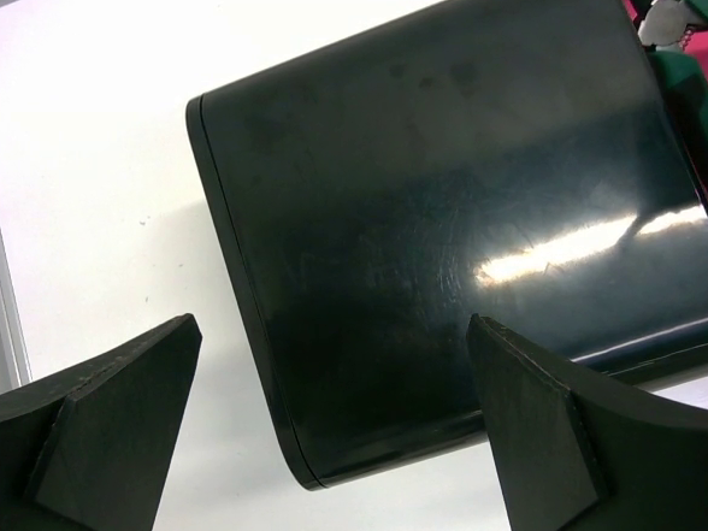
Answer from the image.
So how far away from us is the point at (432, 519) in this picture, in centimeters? 35.3 centimeters.
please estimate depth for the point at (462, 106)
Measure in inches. 7.6 inches.
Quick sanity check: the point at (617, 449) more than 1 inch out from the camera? Yes.
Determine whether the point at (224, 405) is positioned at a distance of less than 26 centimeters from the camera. No.
